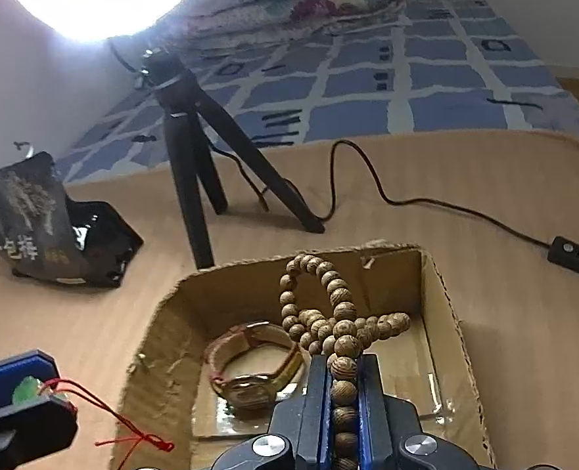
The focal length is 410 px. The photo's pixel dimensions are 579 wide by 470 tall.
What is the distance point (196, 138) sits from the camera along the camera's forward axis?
29.2cm

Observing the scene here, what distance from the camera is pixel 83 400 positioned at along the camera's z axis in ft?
0.918

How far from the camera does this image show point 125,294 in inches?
14.36

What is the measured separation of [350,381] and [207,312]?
0.602ft

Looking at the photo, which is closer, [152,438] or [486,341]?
[152,438]

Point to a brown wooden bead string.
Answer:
[332, 312]

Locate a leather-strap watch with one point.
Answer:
[253,371]

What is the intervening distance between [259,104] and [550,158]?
0.469 meters

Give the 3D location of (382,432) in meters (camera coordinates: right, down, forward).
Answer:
(0.020, 0.043, 0.079)

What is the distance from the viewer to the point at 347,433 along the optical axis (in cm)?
9.3

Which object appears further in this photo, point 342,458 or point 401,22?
point 401,22

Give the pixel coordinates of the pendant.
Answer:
(26,389)

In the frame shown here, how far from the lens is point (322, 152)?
1.511 feet

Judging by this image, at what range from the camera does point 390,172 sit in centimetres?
39.9

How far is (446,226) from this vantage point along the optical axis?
32.1 cm

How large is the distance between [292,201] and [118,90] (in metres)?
0.903

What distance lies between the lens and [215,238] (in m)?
0.392

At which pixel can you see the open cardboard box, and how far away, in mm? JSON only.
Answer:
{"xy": [437, 290], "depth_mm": 206}

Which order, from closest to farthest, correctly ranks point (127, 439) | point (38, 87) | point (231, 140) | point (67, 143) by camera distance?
point (127, 439), point (231, 140), point (38, 87), point (67, 143)

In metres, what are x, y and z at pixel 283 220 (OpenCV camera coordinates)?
(-0.006, -0.014, 0.383)

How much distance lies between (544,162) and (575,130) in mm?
116
